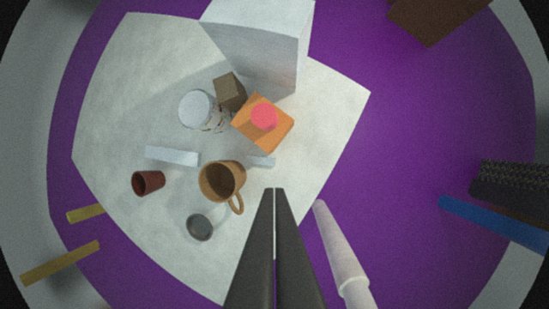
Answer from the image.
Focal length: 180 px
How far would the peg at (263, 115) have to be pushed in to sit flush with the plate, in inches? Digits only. 2.1
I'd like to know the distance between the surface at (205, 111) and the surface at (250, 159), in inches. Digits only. 5.7
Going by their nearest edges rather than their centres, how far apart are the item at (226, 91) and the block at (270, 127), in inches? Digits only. 0.5
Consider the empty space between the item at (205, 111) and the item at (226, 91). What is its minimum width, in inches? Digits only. 0.2
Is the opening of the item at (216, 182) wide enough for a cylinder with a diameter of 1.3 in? yes
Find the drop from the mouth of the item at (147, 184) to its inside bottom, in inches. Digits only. 3.1
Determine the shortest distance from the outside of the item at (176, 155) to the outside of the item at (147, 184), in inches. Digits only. 1.1
